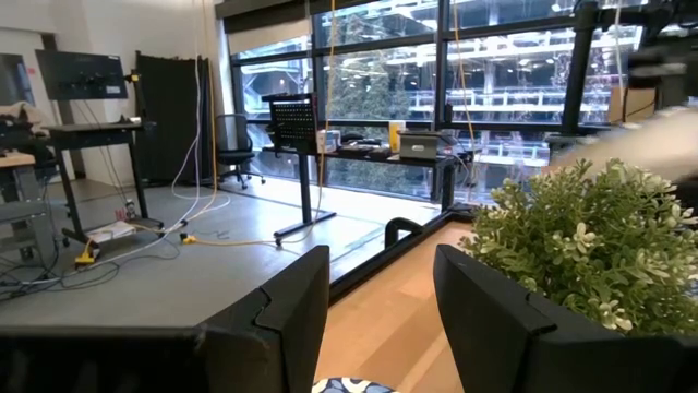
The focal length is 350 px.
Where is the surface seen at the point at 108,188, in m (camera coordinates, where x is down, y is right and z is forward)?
(-0.128, -2.673, 3.835)

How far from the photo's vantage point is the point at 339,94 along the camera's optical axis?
11.823ft

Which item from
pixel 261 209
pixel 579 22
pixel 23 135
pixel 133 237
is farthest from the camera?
pixel 261 209

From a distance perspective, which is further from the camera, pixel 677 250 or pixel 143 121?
pixel 143 121

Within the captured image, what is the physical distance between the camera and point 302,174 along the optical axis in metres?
2.927

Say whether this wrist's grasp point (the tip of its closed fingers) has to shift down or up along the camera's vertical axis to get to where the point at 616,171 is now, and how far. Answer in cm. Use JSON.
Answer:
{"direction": "up", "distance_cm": 3.9}

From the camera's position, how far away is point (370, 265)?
1.817ft

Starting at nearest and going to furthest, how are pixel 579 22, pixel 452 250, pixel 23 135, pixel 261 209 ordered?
pixel 452 250, pixel 579 22, pixel 23 135, pixel 261 209

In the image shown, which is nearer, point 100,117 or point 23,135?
point 23,135

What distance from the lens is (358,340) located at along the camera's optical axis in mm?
399

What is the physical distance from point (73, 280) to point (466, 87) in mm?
3232

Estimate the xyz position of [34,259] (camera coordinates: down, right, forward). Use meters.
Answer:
(0.417, -2.236, 2.456)

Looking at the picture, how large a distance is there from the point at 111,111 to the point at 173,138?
86.4cm

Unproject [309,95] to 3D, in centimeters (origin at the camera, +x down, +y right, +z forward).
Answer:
(-68.7, -28.4, 232.1)

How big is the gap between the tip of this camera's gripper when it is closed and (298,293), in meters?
0.043

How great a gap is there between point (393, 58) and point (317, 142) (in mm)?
1455

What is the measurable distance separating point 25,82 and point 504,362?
184.35 inches

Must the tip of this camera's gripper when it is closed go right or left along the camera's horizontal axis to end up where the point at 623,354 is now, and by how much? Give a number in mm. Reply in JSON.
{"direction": "right", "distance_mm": 21}

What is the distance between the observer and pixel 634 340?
39 mm

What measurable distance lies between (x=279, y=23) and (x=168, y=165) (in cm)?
198.8

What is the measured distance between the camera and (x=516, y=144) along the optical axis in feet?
9.697

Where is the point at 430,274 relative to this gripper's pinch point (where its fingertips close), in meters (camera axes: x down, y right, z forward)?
(0.096, 0.110, 0.435)

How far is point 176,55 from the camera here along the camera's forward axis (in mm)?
3981

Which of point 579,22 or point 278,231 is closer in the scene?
point 579,22

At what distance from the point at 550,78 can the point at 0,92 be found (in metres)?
4.659

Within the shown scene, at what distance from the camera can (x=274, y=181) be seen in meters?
4.430

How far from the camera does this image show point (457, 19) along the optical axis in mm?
2923
